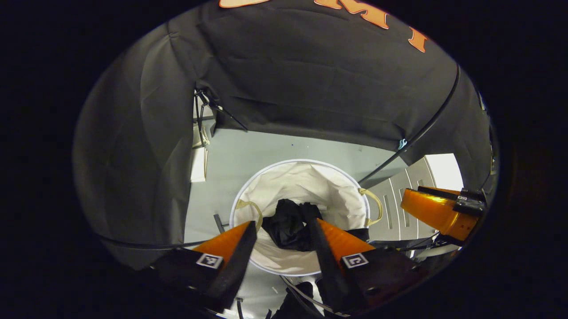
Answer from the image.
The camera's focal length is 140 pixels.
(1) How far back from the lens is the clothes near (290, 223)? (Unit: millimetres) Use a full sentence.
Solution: The clothes near (290, 223) sits 527 mm from the camera.
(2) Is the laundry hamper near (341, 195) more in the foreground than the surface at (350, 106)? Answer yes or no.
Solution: Yes.
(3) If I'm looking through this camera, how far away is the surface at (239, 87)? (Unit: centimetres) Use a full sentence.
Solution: The surface at (239, 87) is at a depth of 72.0 cm.
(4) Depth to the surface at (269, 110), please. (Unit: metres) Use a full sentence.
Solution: The z-distance from the camera to the surface at (269, 110) is 0.891 m.
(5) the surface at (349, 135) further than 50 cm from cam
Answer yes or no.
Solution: Yes.
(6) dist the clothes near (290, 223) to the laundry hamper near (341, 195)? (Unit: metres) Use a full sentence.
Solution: Going straight from the clothes near (290, 223) to the laundry hamper near (341, 195) covers 0.263 m.
